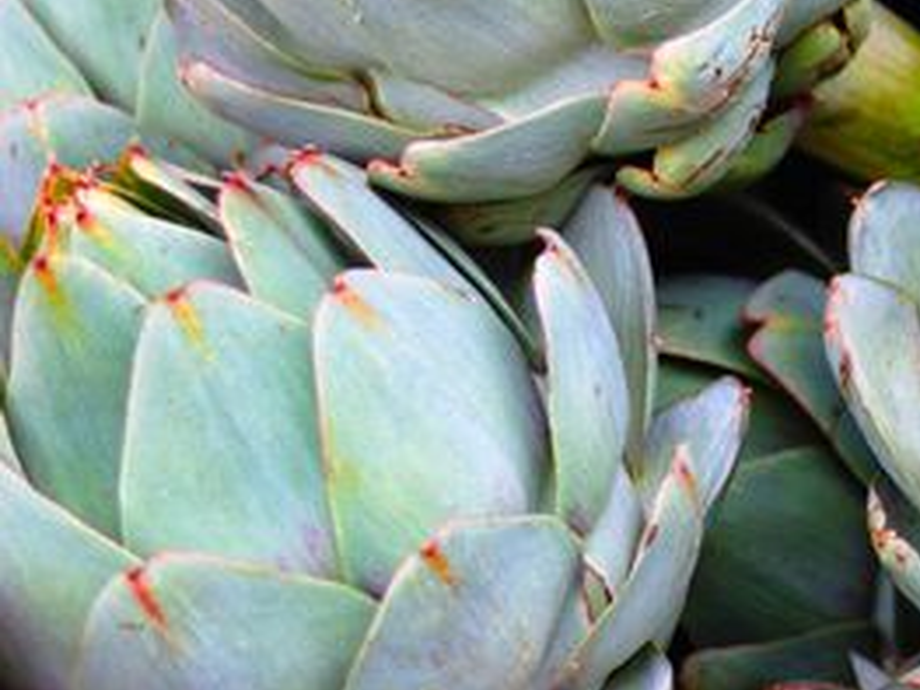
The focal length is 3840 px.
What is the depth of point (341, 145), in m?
0.460
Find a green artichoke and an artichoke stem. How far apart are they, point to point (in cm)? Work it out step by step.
Green artichoke: pixel (774, 495), depth ≈ 50.2 cm
Artichoke stem: pixel (886, 106), depth ≈ 51.7 cm
Offset across the image ≈ 5.3 cm
Depth offset = 51.7 - 50.2 = 1.5 cm
Total distance = √(offset across the image² + depth offset²) = √(5.3² + 1.5²) = 5.5 cm
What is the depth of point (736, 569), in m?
0.505
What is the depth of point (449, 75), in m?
0.453
